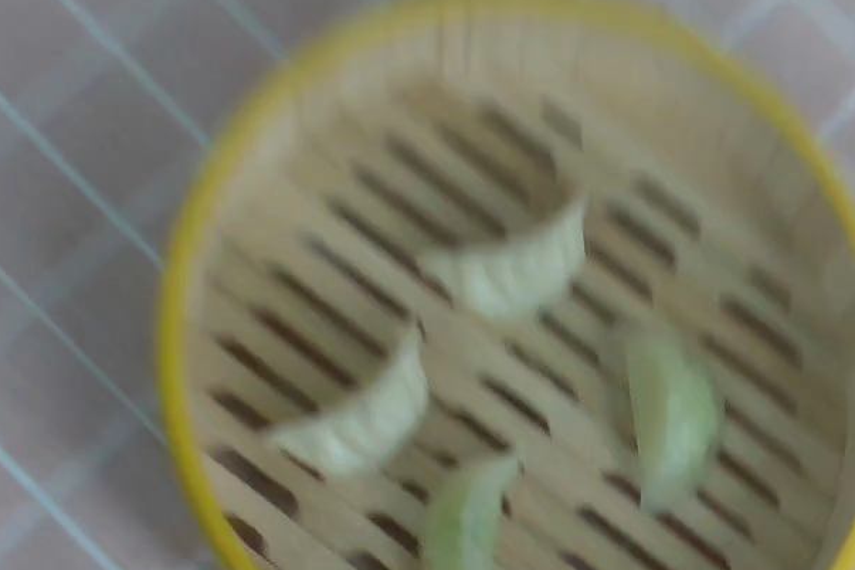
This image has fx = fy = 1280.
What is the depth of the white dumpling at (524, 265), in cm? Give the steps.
Actual size ≈ 4.2 cm
Edge pixels: (450, 294), (583, 243)
Apparent size = √((583 − 450)² + (294 − 243)²) = 142 px
Depth = focal length × actual size ÷ apparent size = 1280 × 4.2 ÷ 142 = 37.9 cm
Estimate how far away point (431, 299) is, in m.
0.374
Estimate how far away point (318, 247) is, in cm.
37.1
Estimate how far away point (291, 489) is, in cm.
36.1
